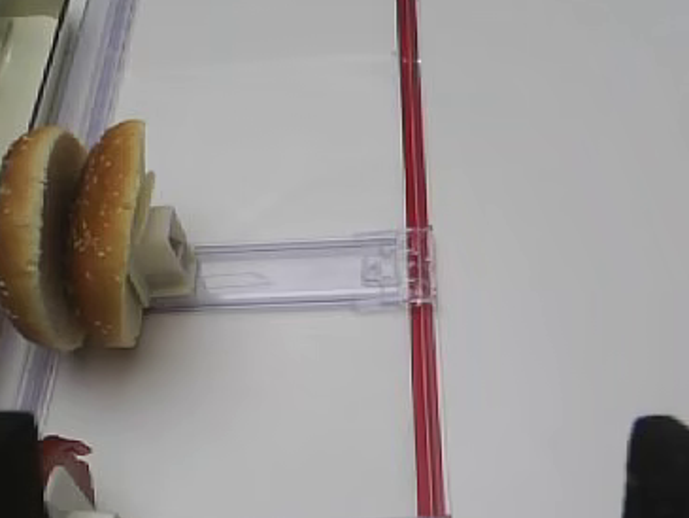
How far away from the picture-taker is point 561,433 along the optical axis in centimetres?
35.1

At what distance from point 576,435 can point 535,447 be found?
0.054 ft

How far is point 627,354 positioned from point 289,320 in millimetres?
138

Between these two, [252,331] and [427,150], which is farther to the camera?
[427,150]

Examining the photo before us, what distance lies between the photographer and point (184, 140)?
0.46m

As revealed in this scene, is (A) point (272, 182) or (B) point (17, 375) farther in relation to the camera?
(A) point (272, 182)

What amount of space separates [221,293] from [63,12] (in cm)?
20.3

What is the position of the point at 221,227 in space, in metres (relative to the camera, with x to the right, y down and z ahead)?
(-0.056, -0.014, 0.422)

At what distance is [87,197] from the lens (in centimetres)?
33.7

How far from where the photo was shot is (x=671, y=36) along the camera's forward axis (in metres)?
0.47

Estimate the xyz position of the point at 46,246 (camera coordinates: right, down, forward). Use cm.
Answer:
(-10.8, -0.4, 33.3)

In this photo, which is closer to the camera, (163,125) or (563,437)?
(563,437)

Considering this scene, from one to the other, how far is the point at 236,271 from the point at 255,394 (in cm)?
6.1

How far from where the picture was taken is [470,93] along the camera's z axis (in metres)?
0.46

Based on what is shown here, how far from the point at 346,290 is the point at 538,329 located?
8.2 centimetres

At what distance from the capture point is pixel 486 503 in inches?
13.33

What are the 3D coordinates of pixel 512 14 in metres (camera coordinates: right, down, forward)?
(0.090, -0.131, 0.491)

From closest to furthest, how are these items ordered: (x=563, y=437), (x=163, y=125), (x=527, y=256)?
(x=563, y=437)
(x=527, y=256)
(x=163, y=125)

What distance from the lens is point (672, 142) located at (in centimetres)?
43.0

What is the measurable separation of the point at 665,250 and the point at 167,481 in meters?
0.23

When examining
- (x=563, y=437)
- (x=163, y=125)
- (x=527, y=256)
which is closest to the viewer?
(x=563, y=437)

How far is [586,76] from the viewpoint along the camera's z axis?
45.9cm

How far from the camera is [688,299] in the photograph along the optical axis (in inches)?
15.00
